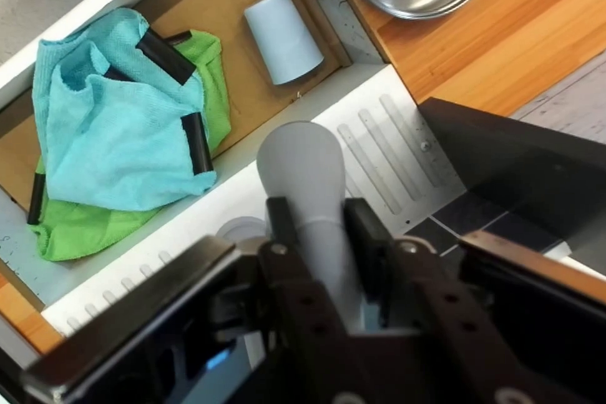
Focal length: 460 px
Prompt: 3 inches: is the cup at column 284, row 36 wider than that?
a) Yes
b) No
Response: b

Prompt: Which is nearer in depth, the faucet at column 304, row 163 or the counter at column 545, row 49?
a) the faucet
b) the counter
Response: a

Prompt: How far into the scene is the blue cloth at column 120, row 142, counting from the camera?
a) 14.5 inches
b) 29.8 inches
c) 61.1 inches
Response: a

